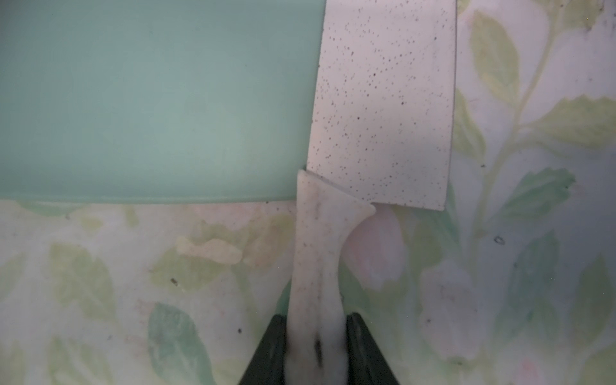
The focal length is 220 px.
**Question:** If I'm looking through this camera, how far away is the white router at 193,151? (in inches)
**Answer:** I'd need a view that shows the white router, and this one doesn't.

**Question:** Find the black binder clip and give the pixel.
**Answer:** This image doesn't seem to have a black binder clip in it.

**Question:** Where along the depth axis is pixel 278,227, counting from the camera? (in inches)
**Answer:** Somewhere near 4.0 inches.

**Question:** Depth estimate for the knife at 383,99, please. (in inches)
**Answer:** I'd say 4.4 inches.

